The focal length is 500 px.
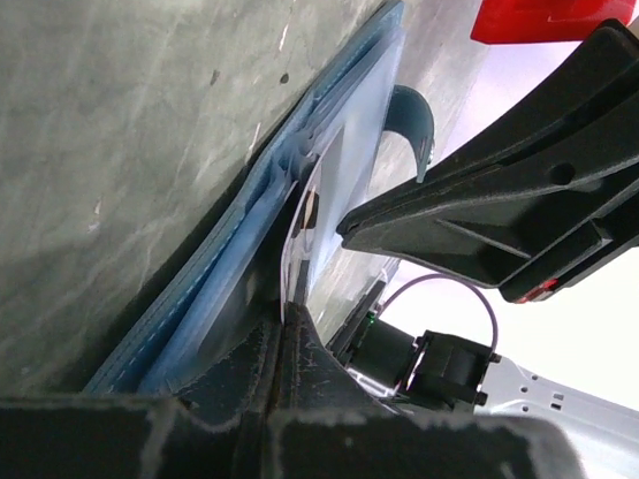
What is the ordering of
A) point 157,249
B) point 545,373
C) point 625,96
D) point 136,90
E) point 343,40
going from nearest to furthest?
point 136,90
point 157,249
point 343,40
point 625,96
point 545,373

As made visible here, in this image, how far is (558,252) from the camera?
0.206 m

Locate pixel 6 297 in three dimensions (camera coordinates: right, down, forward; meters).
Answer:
(-0.043, 0.008, 0.067)

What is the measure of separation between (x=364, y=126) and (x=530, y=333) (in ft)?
2.303

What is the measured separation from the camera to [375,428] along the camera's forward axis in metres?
0.032

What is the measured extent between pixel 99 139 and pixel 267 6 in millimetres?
46

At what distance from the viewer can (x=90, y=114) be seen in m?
0.067

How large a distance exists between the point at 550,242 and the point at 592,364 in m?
0.664

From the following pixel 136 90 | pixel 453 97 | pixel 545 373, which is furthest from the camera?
pixel 545 373

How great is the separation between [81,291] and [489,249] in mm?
181

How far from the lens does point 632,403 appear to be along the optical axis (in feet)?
2.457

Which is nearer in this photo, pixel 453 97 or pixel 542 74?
pixel 453 97

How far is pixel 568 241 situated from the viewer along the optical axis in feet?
0.665

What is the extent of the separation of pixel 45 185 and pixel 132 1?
0.027 meters

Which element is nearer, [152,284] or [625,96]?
[152,284]

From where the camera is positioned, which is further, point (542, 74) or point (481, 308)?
point (481, 308)

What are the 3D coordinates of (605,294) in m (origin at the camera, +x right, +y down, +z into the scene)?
(0.410, 0.079, 0.716)

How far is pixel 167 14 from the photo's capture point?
7.3 cm

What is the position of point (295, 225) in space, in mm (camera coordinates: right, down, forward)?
(-7, -4, 135)

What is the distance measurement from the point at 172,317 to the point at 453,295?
744mm

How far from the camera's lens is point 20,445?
0.031 meters

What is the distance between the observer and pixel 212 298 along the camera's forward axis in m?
0.112

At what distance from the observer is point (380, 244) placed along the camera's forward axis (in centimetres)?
19.8
